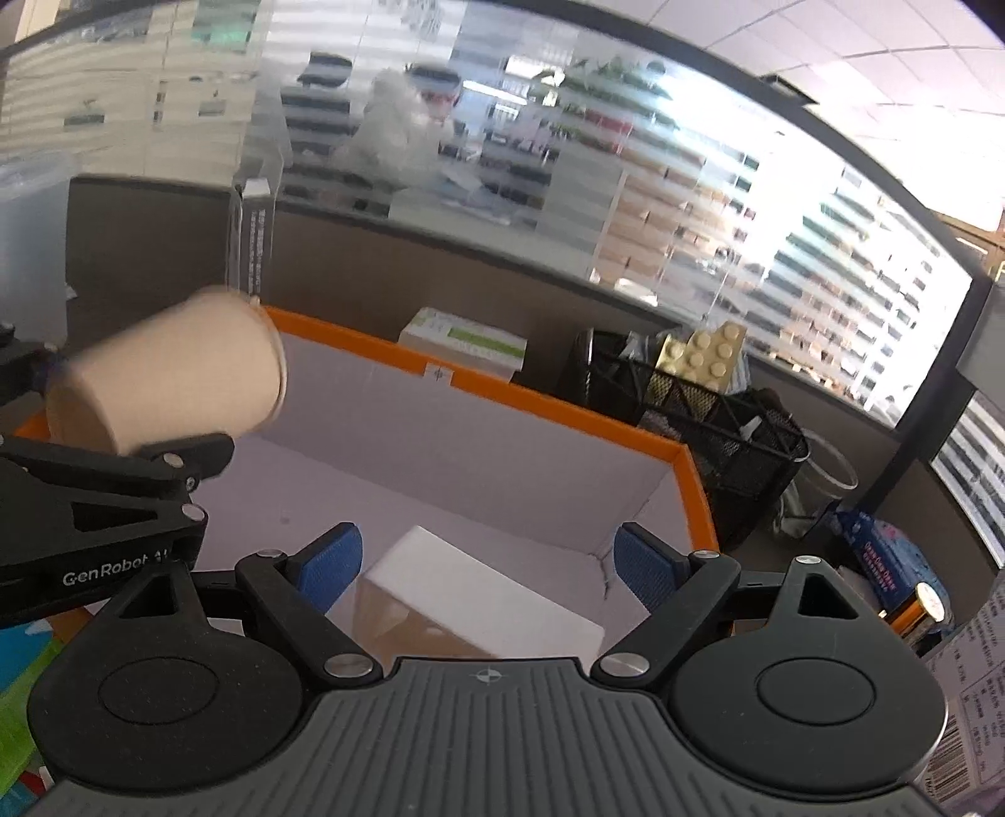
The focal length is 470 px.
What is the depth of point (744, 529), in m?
0.333
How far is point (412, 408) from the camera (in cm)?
25.7
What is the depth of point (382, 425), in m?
0.266
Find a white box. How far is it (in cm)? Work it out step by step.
Position in the image: (462, 341)
Edge pixels: (408, 324), (522, 361)
Span in the image = sqrt((522 - 408)^2 + (361 - 324)^2) = 120 px
Actual span ≈ 9.1 cm
Distance = focal length * actual span / span in the image = 470 * 9.1 / 120 = 35.6 cm
